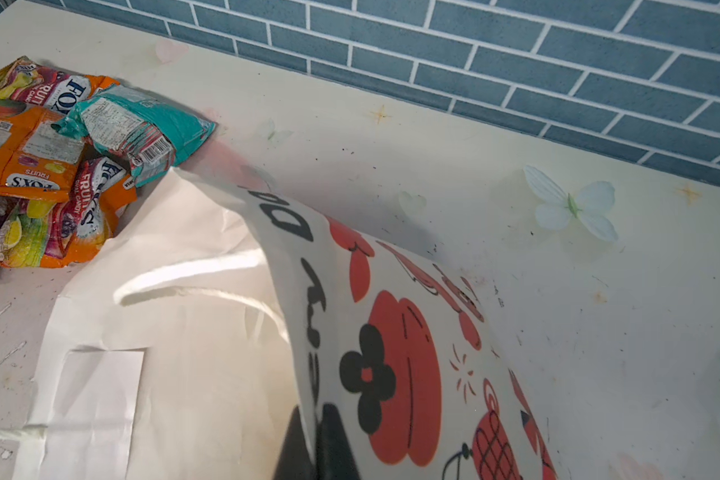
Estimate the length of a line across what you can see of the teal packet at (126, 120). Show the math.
Physical size ~ 12.0 cm
Edge pixels: (92, 97), (184, 160)
Apparent size = sqrt((184 - 92)**2 + (160 - 97)**2) = 112 px
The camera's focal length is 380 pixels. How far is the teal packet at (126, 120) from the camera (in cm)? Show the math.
Depth = focal length * physical size / apparent size = 380 * 12.0 / 112 = 40.7 cm
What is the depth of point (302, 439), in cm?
8.1
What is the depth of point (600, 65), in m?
0.42
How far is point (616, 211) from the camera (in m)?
0.44
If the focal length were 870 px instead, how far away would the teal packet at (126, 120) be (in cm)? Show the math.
Depth = focal length * physical size / apparent size = 870 * 12.0 / 112 = 93.2 cm
